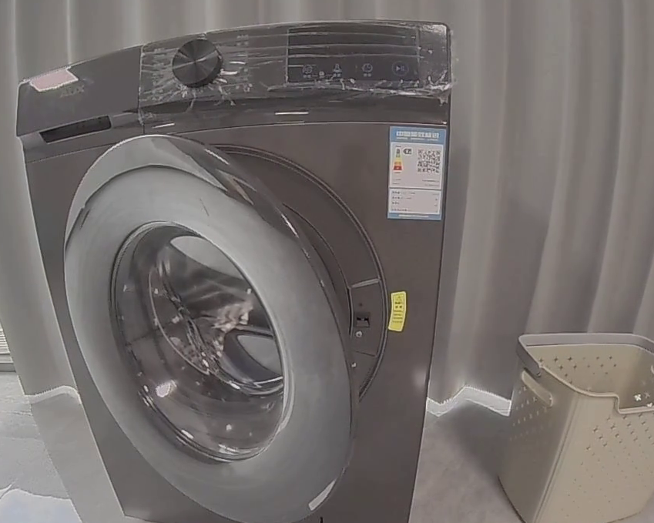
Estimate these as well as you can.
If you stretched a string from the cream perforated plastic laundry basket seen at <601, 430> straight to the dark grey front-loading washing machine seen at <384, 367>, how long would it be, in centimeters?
around 41.0 cm
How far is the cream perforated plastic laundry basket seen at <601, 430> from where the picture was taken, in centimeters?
around 55.6 cm
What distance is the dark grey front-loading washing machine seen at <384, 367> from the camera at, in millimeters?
around 540 mm
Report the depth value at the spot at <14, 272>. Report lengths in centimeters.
around 110.7 cm
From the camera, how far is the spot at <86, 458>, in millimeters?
around 865 mm
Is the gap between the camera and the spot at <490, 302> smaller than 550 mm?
no
